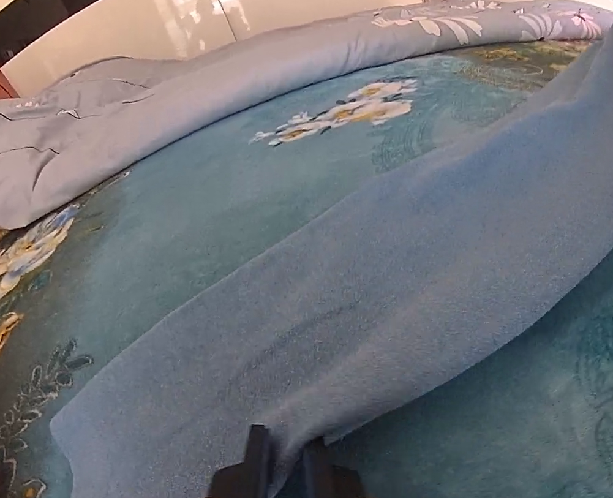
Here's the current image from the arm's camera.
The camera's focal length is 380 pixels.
<question>Guess how far the spot at [311, 438] is from the lens. Answer in a sentence.</question>
<answer>The z-distance from the camera to the spot at [311, 438] is 4.3 inches.</answer>
<question>What's the distance from my viewpoint to the spot at [33, 72]? Answer in a sentence.</question>
<answer>The image puts the spot at [33, 72] at a depth of 52.5 inches.</answer>
<question>Where along the depth axis is the spot at [424, 137], counting from the camera? Answer in a sentence.</question>
<answer>The depth at the spot at [424, 137] is 12.9 inches.</answer>
<question>In three-dimensional space, how far apart are the spot at [122, 180] and the spot at [425, 375]? Answer in a sentence.</question>
<answer>The actual distance between the spot at [122, 180] and the spot at [425, 375] is close to 20.4 inches.</answer>
<question>How far away from the viewer does the spot at [318, 13] sit? Answer in a sentence.</question>
<answer>Judging by eye, the spot at [318, 13] is 64.6 inches from the camera.</answer>
<question>How far off is the spot at [425, 375] from whoever took this picture? Answer in a sentence.</question>
<answer>From the lens, the spot at [425, 375] is about 4.9 inches away.</answer>
<question>I'd like the distance from the camera to the spot at [122, 180]. Answer in a sentence.</question>
<answer>Along the camera's viewing axis, the spot at [122, 180] is 20.0 inches out.</answer>
<question>Depth estimate for the spot at [179, 22], please. Answer in a sentence.</question>
<answer>The distance from the camera to the spot at [179, 22] is 58.2 inches.</answer>
